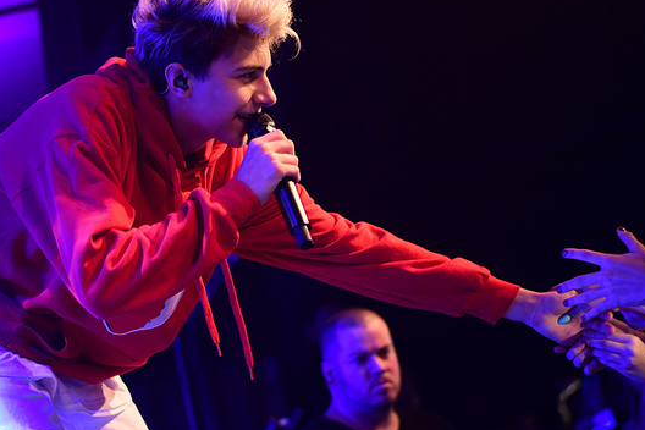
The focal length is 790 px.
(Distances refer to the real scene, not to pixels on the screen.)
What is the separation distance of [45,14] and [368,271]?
2302 millimetres

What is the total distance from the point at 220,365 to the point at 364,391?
34.5 inches

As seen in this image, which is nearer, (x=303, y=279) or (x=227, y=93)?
(x=227, y=93)

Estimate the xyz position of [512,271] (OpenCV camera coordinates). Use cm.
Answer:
(89, 27, 367)

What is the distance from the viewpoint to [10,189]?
158 cm

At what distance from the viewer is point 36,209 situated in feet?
5.08

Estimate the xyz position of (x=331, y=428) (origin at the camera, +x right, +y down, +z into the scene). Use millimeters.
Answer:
(36, 834, 3035)

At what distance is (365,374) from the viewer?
3.07 m

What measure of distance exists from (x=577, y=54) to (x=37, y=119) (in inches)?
102

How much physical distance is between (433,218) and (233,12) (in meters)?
2.18

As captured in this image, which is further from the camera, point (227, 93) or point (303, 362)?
point (303, 362)

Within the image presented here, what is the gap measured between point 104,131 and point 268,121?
38 centimetres

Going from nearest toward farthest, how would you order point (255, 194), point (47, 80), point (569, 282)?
point (255, 194) < point (569, 282) < point (47, 80)

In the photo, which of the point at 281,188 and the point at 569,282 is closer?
the point at 281,188

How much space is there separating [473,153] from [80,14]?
1890 mm

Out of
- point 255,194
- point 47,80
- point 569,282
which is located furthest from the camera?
point 47,80

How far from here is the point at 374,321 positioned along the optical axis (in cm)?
329

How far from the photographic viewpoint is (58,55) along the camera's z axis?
356 cm

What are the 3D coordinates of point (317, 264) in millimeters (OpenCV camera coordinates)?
(-15, 132, 2088)

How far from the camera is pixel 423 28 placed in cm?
362

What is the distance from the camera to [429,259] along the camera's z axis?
2120mm

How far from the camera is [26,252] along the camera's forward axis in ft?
5.38

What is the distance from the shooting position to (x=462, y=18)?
358cm
